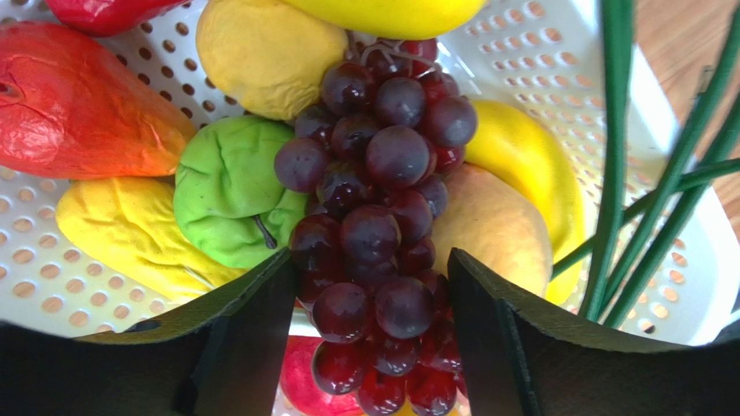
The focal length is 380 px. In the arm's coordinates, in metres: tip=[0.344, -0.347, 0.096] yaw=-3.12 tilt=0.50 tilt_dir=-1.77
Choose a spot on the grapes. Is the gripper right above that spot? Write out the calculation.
Grapes: at (383, 216)
Where the gripper would land: (373, 259)
Offset right in the picture ≈ 0.001 m
Offset up in the picture ≈ 0.027 m
Picture right, in the arm's axes = (cos(yaw), sin(yaw)) = (cos(-3.12), sin(-3.12)) = (-1.000, -0.022)
Picture up, in the arm's axes = (-sin(yaw), cos(yaw)) = (0.022, -1.000)
Move = offset right × picture right + offset up × picture up = 0.001 × (-1.000, -0.022) + 0.027 × (0.022, -1.000) = (0.000, -0.027) m
Target = tip + move = (0.344, -0.347) + (0.000, -0.027) = (0.344, -0.374) m
Length of the move = √(0.000² + (-0.027)²) = 0.027 m
Lined up (within 0.02 m)? 0.027 ≥ 0.02, so no
